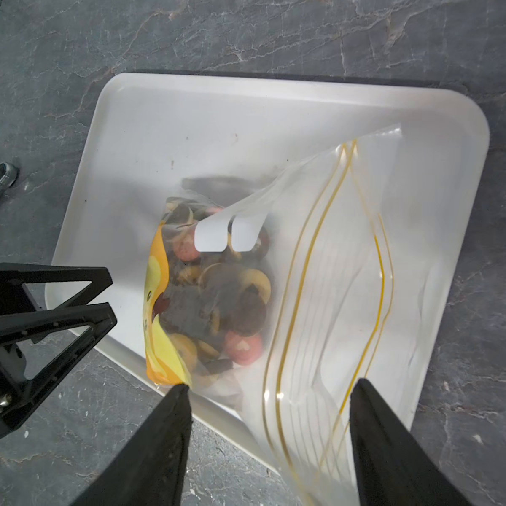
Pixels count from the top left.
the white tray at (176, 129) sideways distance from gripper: left: 9.6 cm
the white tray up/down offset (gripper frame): up: 5.7 cm
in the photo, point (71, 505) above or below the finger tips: below
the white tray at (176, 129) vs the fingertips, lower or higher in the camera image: higher
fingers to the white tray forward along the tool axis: 24.9 cm
